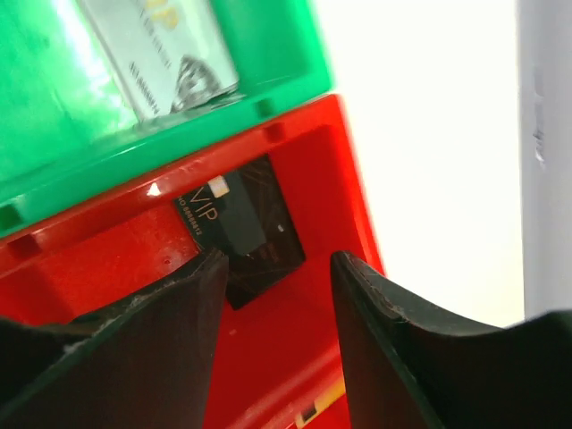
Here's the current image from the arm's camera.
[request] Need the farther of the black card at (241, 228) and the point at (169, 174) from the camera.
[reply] black card at (241, 228)
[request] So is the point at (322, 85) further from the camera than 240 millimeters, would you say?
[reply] No
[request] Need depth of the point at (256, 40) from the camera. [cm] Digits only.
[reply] 15.4
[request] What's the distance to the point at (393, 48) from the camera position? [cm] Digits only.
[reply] 24.8
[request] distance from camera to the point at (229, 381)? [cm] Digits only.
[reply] 17.6
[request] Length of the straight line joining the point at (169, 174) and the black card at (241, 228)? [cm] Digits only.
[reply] 9.7
